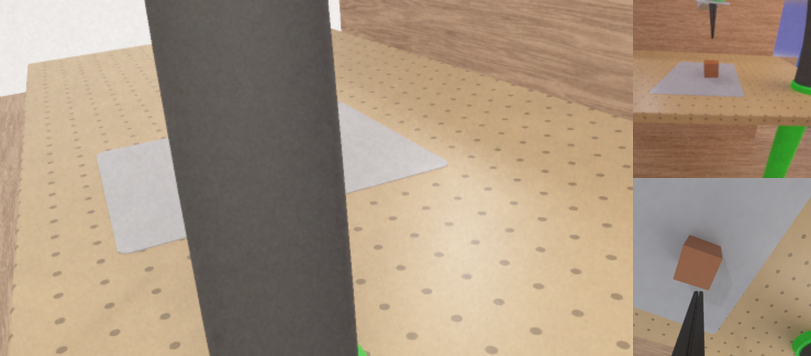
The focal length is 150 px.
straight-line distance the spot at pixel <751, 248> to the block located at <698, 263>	4 inches.
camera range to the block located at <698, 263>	7 inches.
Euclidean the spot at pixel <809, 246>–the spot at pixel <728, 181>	6 inches.
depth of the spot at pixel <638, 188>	8 inches.
